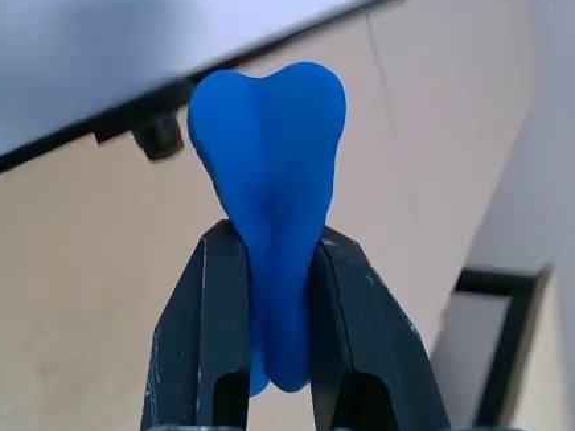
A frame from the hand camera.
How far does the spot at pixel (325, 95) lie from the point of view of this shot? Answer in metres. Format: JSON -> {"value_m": 0.104}
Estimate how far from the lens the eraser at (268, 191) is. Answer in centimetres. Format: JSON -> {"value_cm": 10.5}
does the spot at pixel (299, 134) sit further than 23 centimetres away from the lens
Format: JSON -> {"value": false}
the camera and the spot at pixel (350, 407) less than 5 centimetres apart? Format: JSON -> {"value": false}
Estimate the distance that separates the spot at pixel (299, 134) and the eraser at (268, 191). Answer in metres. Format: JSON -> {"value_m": 0.013}
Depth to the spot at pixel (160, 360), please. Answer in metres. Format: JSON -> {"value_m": 0.077}
